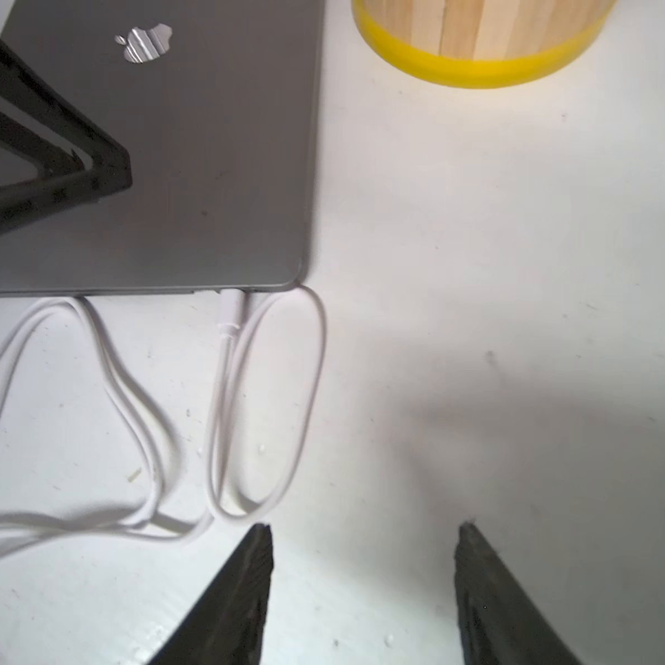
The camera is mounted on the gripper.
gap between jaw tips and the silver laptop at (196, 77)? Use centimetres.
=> 24.4 centimeters.
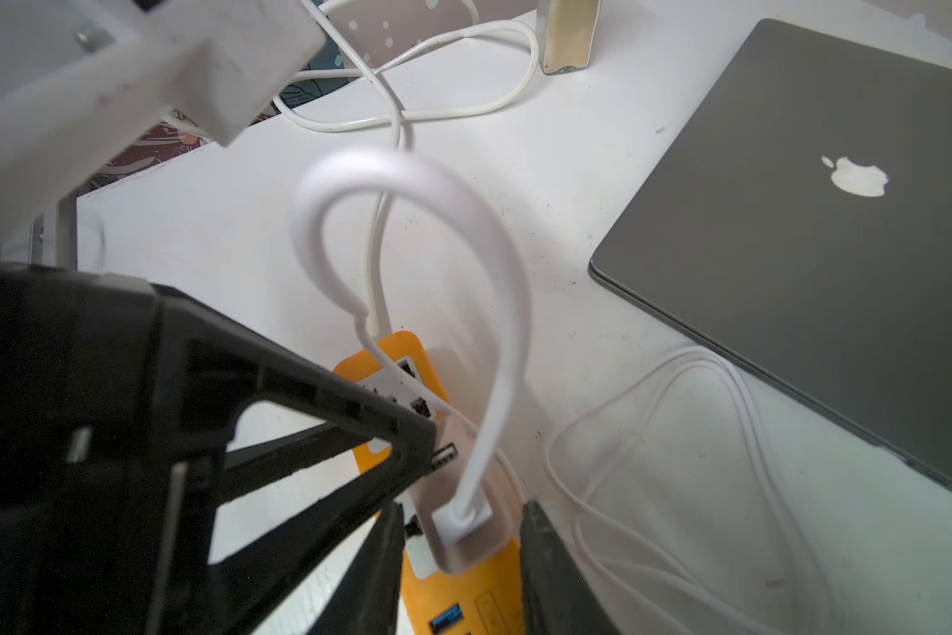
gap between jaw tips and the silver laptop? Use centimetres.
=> 24.9 centimeters.
